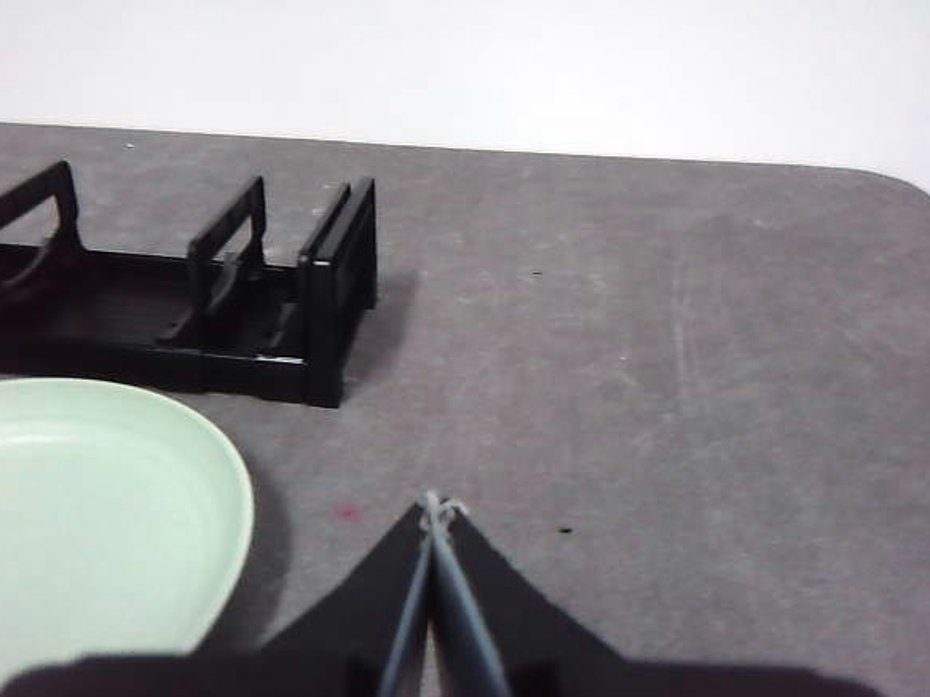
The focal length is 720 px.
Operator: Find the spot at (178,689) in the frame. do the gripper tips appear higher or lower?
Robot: higher
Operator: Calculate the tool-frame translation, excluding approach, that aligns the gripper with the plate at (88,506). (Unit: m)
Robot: left by 0.141, down by 0.080
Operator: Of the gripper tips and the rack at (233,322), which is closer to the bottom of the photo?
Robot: the gripper tips
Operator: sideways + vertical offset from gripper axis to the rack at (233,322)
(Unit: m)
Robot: left by 0.114, down by 0.043
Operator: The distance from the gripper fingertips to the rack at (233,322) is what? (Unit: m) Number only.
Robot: 0.296
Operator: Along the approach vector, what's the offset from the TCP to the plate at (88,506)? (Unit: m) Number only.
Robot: 0.138
